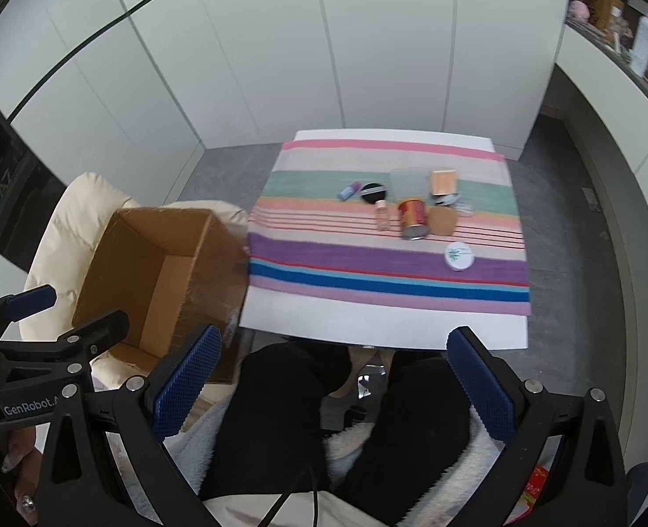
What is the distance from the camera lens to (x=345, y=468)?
1.135ft

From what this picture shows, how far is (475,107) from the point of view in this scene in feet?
2.900

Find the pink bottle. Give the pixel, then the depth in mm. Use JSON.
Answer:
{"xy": [381, 216], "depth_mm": 533}

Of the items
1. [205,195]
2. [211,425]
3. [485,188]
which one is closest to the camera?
[211,425]

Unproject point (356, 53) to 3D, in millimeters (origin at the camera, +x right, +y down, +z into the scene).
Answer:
(121, -803, 811)

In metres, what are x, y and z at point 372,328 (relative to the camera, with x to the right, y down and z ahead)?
(0.083, 0.112, 0.459)

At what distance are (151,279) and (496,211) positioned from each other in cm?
84.8

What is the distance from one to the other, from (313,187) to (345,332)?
0.333 meters

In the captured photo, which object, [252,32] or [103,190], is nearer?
[103,190]

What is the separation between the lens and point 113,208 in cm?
55.9

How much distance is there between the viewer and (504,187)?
0.519 meters

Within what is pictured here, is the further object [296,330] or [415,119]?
[415,119]

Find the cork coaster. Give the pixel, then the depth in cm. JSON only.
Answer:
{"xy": [443, 221], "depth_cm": 49.6}

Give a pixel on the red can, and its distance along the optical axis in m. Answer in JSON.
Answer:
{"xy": [414, 220], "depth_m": 0.474}

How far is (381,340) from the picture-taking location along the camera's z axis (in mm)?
446

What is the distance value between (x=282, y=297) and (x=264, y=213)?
204 mm

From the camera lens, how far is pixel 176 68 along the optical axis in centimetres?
93.9

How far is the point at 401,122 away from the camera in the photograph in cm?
108.9

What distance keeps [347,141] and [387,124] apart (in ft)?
2.007

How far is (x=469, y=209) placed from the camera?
0.499 m
